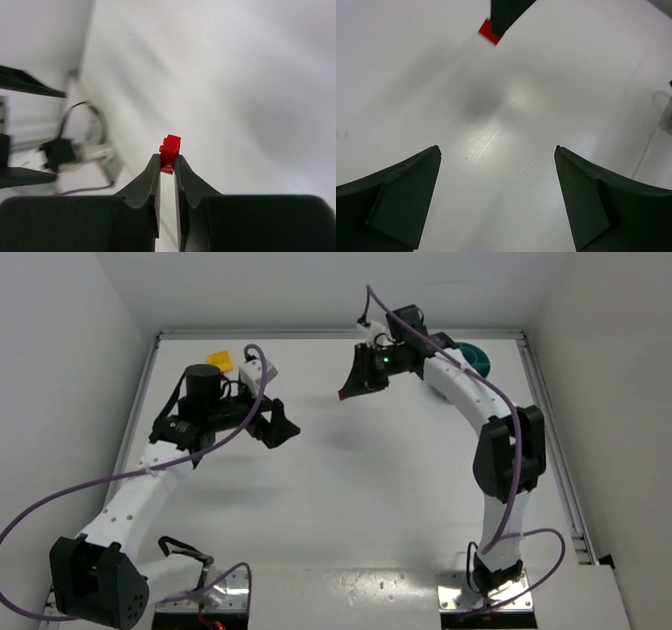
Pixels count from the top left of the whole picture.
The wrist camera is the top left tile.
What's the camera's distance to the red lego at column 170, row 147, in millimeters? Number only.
144

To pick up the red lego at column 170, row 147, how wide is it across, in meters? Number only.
0.011

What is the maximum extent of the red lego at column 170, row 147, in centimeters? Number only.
2.8

